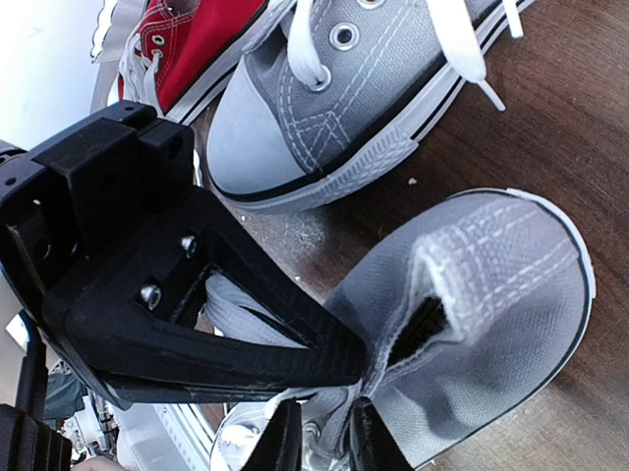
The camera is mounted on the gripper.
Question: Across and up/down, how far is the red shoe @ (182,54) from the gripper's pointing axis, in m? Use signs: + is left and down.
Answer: 0.088, -0.119

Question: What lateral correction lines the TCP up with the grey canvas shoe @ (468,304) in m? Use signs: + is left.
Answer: -0.032

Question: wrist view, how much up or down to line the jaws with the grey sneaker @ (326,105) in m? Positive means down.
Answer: -0.084

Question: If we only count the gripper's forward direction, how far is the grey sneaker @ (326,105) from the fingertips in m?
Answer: 0.044

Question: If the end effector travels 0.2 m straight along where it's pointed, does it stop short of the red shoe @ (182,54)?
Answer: no

